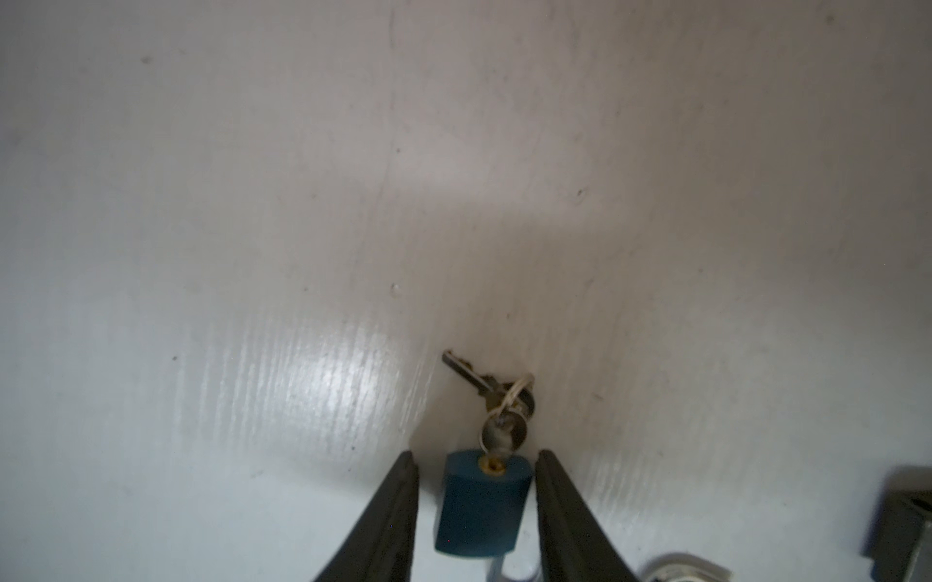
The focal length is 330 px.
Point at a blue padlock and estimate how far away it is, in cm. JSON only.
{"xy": [483, 498], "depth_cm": 9.0}
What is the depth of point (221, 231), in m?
0.08
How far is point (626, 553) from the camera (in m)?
0.11
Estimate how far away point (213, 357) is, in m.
0.09
